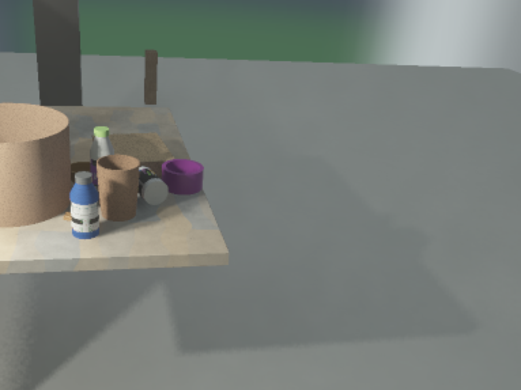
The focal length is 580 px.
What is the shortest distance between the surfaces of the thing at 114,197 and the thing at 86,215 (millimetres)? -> approx. 36 millimeters
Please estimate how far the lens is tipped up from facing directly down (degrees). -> approx. 66°
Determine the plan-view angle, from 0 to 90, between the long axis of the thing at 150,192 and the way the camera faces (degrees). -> approx. 35°
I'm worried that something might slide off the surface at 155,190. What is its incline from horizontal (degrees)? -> approx. 89°
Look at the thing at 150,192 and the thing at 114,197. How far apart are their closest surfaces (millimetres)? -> approx. 10 millimeters
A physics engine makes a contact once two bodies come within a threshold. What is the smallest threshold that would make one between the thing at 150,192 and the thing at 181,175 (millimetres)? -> approx. 19 millimeters
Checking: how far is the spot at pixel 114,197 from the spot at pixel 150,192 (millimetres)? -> approx. 105 millimeters
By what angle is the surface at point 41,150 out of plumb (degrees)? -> approx. 0°
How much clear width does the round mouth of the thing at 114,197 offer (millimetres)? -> approx. 78 millimeters
